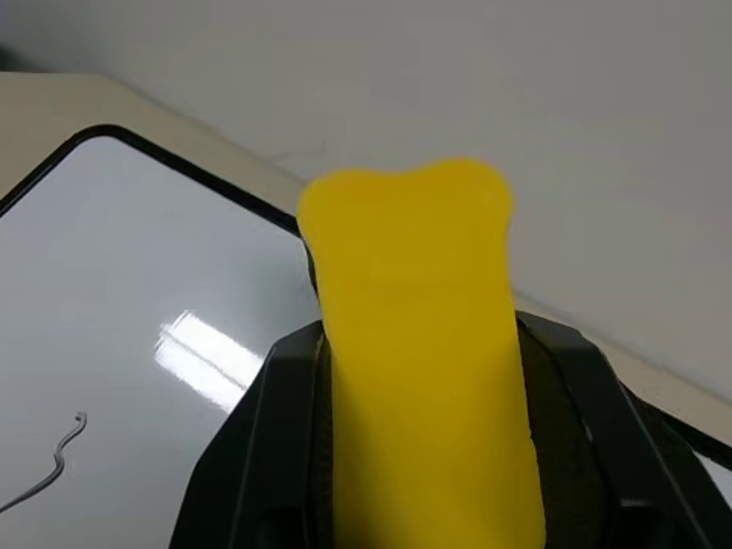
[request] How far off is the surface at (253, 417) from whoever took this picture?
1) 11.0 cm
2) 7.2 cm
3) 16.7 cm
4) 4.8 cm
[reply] 2) 7.2 cm
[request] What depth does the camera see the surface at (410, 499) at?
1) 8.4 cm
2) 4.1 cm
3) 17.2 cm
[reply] 1) 8.4 cm
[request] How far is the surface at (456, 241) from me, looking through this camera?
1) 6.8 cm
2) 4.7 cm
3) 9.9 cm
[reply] 3) 9.9 cm
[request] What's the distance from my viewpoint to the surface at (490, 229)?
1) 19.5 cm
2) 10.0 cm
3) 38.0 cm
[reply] 2) 10.0 cm
